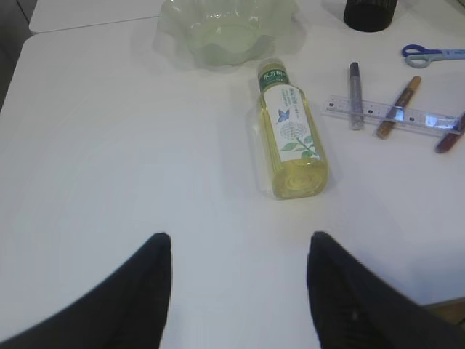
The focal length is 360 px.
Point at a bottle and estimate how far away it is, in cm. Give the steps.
Pixel: (293, 145)
Edge pixels: (262, 132), (314, 123)
Size in the image = √((314 - 262)² + (132 - 123)²) = 53 px
Actual size ≈ 5.9 cm
Distance from the camera = focal length × actual size / size in the image = 360 × 5.9 / 53 = 40.1 cm
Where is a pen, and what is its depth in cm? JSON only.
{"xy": [356, 81], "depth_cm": 51.3}
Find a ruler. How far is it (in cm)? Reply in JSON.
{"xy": [418, 121], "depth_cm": 45.8}
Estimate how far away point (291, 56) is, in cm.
57.8
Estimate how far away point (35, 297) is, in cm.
35.9
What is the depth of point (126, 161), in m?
0.46
